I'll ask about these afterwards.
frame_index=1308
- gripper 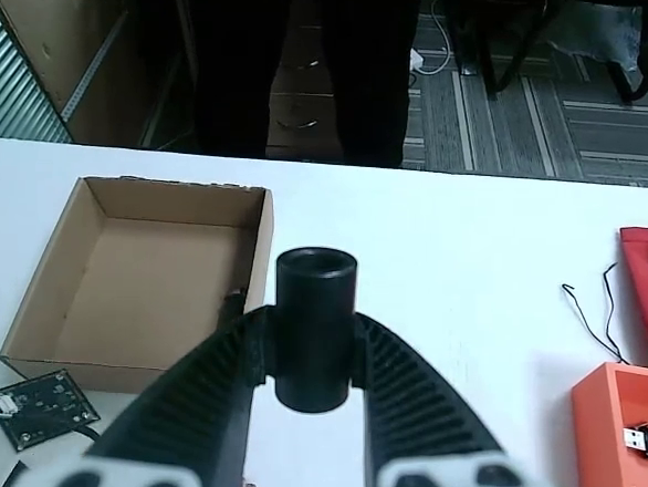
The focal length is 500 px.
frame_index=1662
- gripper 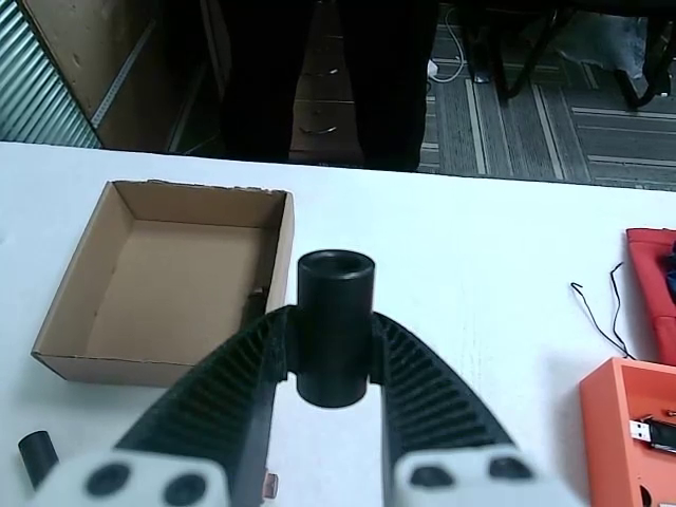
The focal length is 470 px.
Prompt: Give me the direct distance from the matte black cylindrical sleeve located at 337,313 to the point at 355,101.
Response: ~89.5 cm.

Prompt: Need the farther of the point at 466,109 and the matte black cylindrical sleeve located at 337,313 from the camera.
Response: The point at 466,109.

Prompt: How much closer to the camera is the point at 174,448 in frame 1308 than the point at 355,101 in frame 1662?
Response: 87.8 cm.

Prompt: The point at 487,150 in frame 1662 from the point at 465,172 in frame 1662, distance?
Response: ~10.7 cm.

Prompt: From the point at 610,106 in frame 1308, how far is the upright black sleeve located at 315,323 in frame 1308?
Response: ~163.0 cm.

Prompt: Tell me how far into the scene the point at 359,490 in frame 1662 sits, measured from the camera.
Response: ~30.9 cm.

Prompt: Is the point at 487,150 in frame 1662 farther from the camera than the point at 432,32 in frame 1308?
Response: No.

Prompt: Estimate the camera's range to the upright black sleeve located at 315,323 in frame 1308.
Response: ~13.3 cm.

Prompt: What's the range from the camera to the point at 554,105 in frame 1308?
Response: ~146.0 cm.

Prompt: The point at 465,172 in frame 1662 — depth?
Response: ~133.8 cm.

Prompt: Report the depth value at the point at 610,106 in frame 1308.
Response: ~146.4 cm.

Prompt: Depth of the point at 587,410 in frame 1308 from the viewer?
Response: ~32.1 cm.

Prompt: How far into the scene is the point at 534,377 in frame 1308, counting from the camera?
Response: ~35.2 cm.

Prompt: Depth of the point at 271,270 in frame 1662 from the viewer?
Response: ~39.7 cm.

